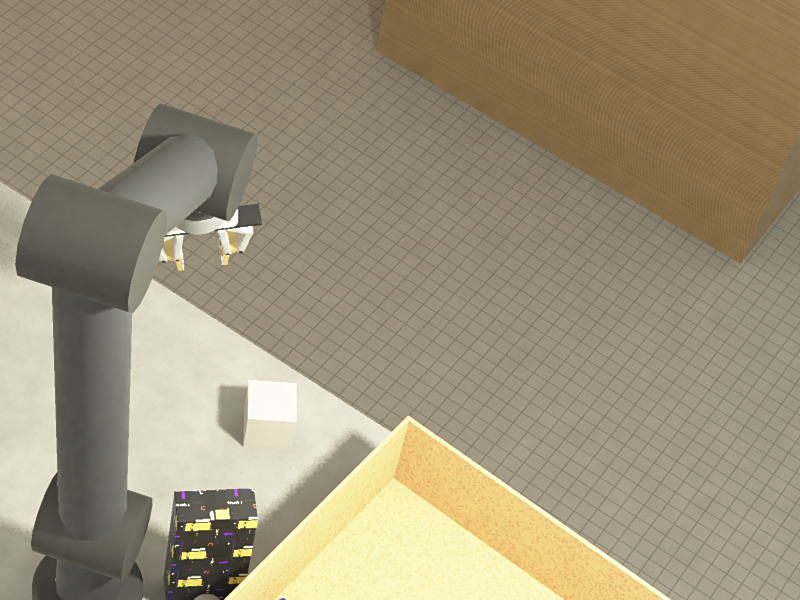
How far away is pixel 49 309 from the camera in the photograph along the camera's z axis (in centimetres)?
250.1

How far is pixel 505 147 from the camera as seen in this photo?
13.418 ft

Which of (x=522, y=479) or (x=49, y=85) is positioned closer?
(x=522, y=479)

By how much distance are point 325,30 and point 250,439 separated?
1.965m

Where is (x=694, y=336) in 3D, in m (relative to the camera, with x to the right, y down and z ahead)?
(0.560, 0.069, 3.845)

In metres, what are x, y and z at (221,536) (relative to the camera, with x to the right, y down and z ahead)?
(-0.191, 0.253, 2.162)

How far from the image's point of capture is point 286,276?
378.2 centimetres

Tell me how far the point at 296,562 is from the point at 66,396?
494mm

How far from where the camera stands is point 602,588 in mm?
2284

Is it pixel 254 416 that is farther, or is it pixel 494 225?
pixel 494 225

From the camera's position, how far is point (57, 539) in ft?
6.866

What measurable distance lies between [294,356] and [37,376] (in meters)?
1.254

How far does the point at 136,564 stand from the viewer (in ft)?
7.387

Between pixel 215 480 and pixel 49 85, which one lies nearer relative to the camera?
pixel 215 480

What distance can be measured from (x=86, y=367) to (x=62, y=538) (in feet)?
1.130

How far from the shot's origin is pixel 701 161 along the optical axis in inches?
152.63

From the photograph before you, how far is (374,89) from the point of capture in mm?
4138

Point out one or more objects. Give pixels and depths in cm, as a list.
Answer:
- cube (269,415): 237.9 cm
